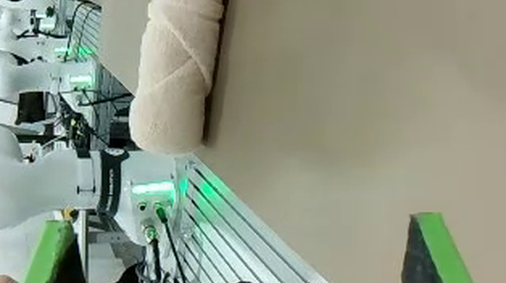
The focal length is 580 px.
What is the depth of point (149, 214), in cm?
106.8
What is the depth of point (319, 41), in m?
0.401
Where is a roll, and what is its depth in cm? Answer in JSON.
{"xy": [182, 41], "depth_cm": 53.7}
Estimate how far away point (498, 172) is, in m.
0.251
